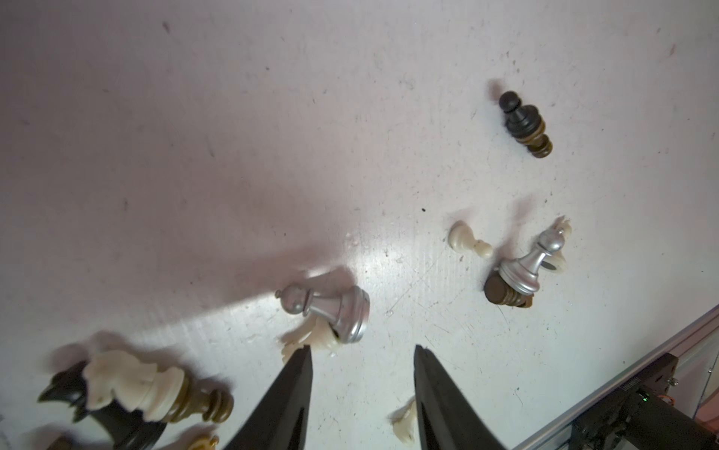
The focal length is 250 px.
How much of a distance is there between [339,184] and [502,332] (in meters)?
0.172

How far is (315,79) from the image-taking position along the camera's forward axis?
0.329 feet

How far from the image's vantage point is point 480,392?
0.667 feet

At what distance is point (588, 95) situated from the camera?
0.161m

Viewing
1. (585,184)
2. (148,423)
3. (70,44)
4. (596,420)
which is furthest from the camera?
(596,420)

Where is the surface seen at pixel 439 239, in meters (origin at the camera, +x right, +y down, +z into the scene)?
(0.046, 0.010, 0.146)

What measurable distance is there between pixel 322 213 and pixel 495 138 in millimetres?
105

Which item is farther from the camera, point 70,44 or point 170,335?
point 170,335

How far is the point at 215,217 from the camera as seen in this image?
0.100 metres

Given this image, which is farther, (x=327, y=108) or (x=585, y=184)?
(x=585, y=184)

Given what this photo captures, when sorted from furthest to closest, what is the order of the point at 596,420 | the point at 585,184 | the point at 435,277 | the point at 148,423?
the point at 596,420
the point at 585,184
the point at 435,277
the point at 148,423

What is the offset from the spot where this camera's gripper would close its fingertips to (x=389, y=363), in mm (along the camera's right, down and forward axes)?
(18, 33, 62)

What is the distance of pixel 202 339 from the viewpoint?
11.1cm

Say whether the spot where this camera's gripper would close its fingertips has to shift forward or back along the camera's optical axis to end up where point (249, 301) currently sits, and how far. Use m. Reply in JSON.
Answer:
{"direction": "forward", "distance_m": 0.019}

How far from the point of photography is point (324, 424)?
0.150m

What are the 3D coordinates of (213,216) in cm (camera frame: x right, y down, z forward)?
(-5.9, -0.2, 10.0)

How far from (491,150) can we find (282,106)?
113mm

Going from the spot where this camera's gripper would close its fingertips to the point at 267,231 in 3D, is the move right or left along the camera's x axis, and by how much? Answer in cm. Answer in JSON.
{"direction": "left", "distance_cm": 4.1}

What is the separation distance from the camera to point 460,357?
182mm

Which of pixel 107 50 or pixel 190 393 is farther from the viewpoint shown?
pixel 190 393

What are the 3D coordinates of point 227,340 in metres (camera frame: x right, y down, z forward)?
(-0.061, 0.051, 0.116)

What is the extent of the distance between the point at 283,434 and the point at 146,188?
3.47 inches

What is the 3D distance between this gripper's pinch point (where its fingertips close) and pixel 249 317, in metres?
0.057

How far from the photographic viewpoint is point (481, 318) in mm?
180

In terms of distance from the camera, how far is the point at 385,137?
11.7cm

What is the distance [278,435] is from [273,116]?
9.7cm

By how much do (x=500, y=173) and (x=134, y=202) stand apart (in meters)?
0.176
